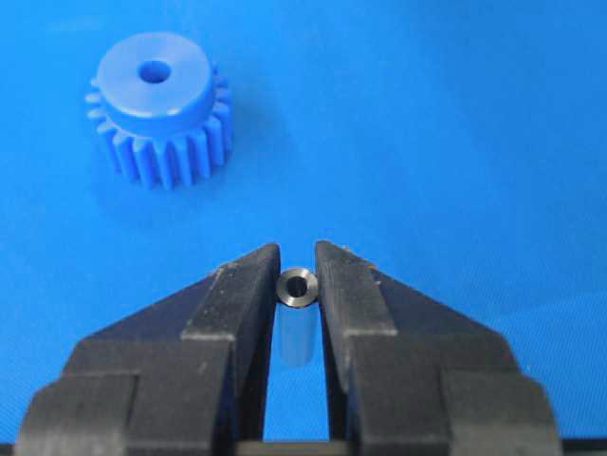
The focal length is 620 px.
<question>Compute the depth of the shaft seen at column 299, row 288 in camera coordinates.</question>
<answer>The shaft seen at column 299, row 288 sits about 15.9 cm away.</answer>
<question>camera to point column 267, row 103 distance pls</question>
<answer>Looks like 31.9 cm.</answer>
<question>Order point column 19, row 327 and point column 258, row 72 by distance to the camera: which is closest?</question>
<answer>The closer one is point column 19, row 327.</answer>
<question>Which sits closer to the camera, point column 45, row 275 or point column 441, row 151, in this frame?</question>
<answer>I'd say point column 45, row 275.</answer>
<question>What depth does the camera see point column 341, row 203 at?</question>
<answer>Approximately 29.1 cm.</answer>
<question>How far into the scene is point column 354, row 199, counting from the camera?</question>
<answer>Depth: 29.3 cm.</answer>
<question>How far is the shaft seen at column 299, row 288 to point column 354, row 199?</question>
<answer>About 14.0 cm apart.</answer>
